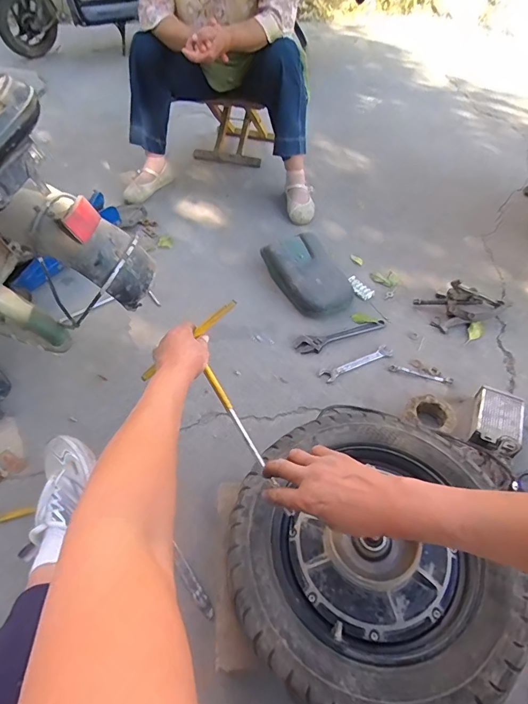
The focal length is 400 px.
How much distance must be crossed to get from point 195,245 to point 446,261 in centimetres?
77.1

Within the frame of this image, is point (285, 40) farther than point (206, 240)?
No

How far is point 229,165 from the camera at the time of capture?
4.956 ft

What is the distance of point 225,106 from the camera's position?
55.57 inches

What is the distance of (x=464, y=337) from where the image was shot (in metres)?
1.015

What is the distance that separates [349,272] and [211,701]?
969mm

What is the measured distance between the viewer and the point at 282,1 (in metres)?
0.983

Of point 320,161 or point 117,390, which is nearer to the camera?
point 117,390

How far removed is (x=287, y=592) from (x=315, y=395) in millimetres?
447

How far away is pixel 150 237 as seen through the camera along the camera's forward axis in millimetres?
1260

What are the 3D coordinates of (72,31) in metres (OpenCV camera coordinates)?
(-1.002, -1.672, 2.101)

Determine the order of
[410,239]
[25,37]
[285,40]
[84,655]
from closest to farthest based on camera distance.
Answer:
[84,655] → [285,40] → [410,239] → [25,37]

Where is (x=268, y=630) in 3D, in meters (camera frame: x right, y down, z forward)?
(0.005, 0.335, 0.484)

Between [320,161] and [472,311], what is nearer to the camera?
[472,311]

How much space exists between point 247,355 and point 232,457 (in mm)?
269

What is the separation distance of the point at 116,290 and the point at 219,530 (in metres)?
0.439

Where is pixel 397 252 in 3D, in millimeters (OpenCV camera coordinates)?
(412, -306, 1239)

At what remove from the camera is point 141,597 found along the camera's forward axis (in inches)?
8.79

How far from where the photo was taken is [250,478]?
613mm

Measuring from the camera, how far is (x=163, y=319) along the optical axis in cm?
105.9

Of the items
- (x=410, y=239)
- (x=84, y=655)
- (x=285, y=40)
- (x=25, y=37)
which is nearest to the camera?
(x=84, y=655)

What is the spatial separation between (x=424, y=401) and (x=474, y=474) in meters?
0.274

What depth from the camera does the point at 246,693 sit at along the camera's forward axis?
1.868 ft
